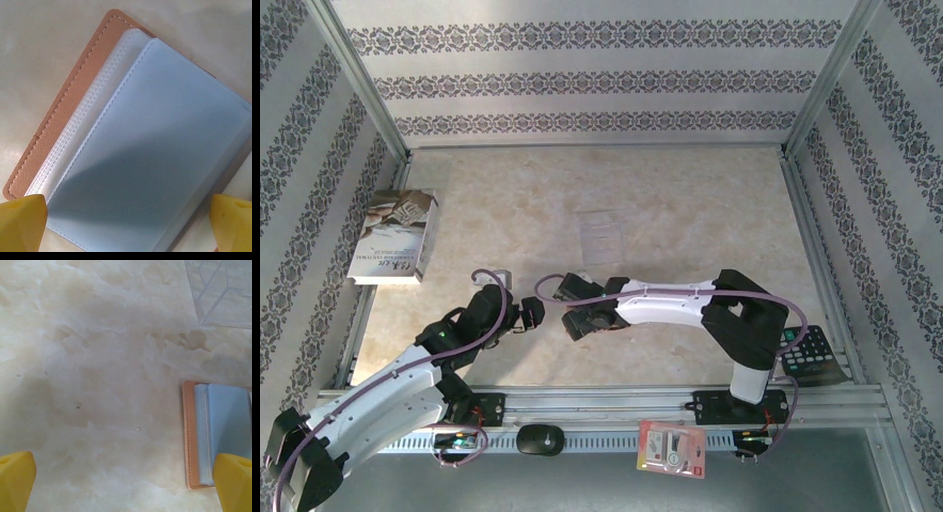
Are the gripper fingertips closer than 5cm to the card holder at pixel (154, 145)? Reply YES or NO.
YES.

